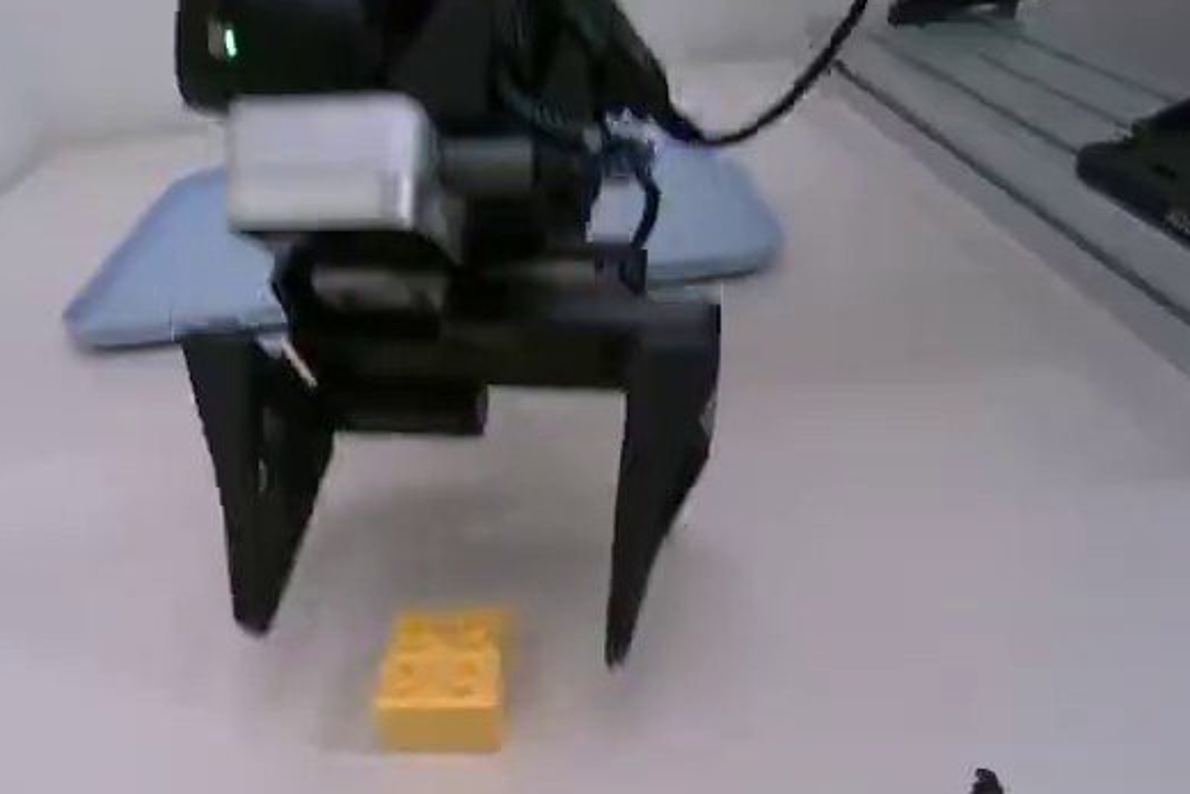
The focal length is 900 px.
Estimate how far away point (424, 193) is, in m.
0.178
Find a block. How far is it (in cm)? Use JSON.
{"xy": [442, 673], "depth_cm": 24.2}
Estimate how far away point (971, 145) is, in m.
0.508
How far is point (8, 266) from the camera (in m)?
0.585
